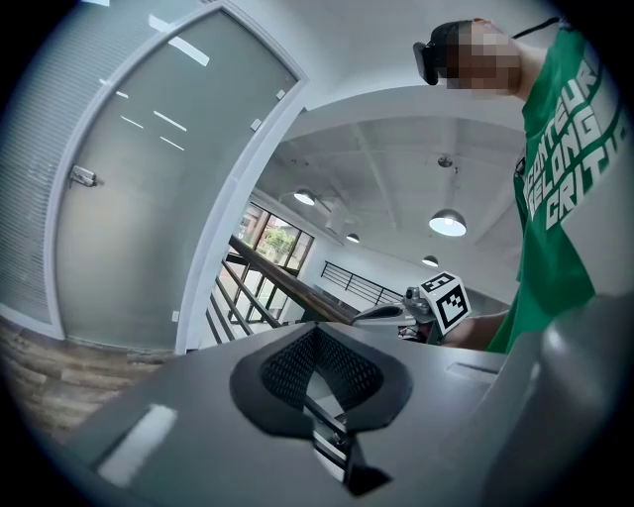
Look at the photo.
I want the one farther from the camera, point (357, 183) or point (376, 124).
point (357, 183)
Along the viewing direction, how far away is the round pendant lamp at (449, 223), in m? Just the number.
1.54
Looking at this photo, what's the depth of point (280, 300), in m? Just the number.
6.41
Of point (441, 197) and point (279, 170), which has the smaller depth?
point (441, 197)
